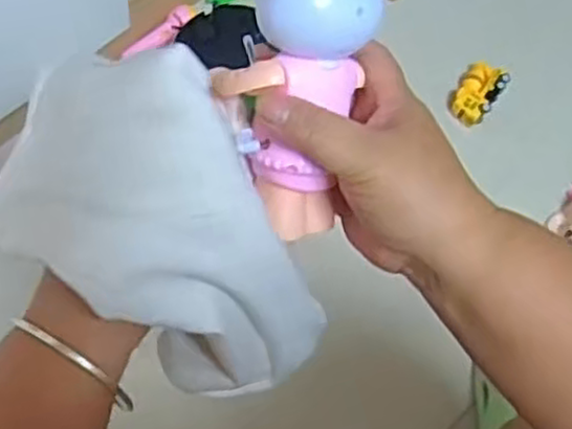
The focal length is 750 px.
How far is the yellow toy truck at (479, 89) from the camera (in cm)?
96.3
